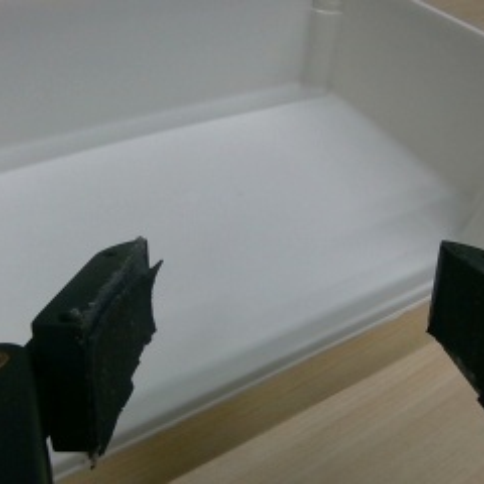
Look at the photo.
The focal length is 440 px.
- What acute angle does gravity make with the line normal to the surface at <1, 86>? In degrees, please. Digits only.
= 86
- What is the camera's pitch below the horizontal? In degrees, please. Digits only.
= 47
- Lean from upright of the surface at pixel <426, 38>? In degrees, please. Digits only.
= 5
